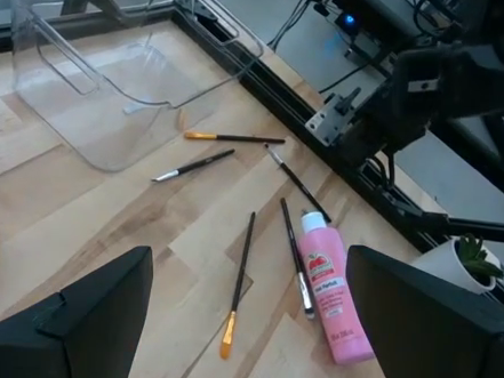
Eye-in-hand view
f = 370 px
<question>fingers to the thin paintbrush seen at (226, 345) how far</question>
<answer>Roughly 9.4 in.</answer>
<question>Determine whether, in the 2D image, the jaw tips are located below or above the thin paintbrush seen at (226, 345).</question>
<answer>Above.</answer>
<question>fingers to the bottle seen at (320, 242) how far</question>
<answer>Roughly 12.3 in.</answer>
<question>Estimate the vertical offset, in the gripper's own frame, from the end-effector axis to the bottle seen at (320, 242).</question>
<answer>Down: 5.1 in.</answer>
